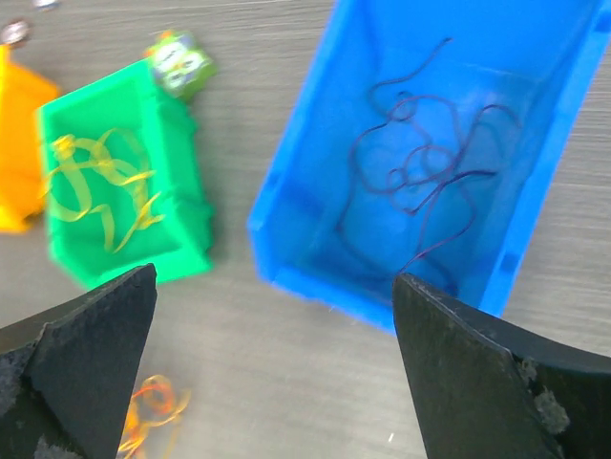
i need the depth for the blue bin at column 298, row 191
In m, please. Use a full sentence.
The blue bin at column 298, row 191 has a depth from the camera of 0.288 m.

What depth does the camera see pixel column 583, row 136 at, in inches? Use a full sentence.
Seen from the camera, pixel column 583, row 136 lies at a depth of 12.6 in.

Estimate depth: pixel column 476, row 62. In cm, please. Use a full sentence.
The estimated depth of pixel column 476, row 62 from the camera is 33.1 cm.

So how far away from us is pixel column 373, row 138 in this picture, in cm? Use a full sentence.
The depth of pixel column 373, row 138 is 35.6 cm.

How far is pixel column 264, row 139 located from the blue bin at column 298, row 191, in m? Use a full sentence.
Between pixel column 264, row 139 and the blue bin at column 298, row 191, the distance is 0.118 m.

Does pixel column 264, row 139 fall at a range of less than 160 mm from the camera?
no

